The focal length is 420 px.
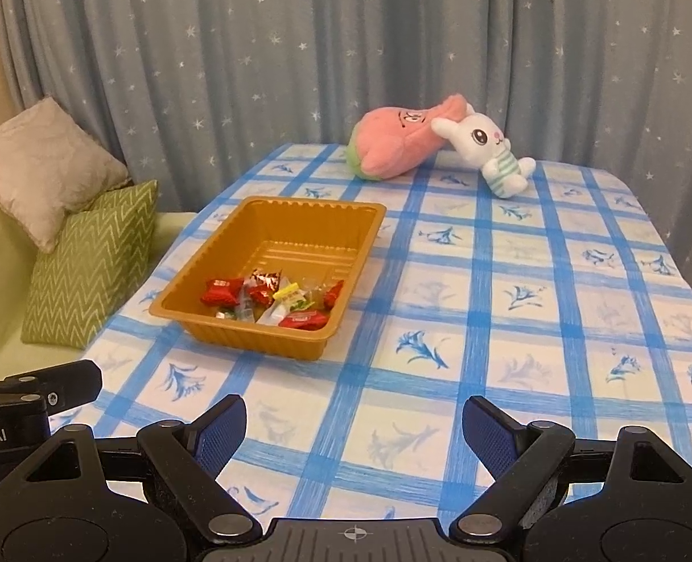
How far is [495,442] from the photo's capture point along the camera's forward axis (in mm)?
102

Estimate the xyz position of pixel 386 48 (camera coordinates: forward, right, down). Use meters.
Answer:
(0.893, 0.091, -0.549)

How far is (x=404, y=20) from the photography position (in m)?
0.861

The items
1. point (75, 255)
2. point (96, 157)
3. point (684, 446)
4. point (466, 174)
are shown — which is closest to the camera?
point (684, 446)

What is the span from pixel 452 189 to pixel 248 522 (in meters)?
0.761

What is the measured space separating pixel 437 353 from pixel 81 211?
1.091 m

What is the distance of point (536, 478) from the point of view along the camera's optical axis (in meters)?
0.066

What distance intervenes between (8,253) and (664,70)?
70.64 inches

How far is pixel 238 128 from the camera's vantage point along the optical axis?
1087 millimetres

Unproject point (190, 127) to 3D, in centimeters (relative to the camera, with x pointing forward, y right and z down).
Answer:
(107.3, -43.1, -42.9)

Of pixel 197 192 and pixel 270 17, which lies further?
pixel 197 192

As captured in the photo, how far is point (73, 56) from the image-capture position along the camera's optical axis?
101.6cm

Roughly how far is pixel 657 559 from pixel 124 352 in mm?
541

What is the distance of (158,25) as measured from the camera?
3.065 feet

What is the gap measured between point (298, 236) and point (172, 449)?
1.858 ft

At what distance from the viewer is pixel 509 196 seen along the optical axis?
2.312 feet

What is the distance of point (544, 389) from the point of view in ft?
1.291

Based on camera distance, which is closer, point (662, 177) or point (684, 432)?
point (684, 432)

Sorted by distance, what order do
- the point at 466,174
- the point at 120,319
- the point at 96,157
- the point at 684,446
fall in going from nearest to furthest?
the point at 684,446 → the point at 120,319 → the point at 466,174 → the point at 96,157

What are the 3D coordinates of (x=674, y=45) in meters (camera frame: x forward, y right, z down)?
(0.625, 0.726, -0.540)

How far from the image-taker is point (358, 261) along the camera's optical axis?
484mm

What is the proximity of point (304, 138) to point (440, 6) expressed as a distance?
18.78 inches

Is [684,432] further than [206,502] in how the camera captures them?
Yes
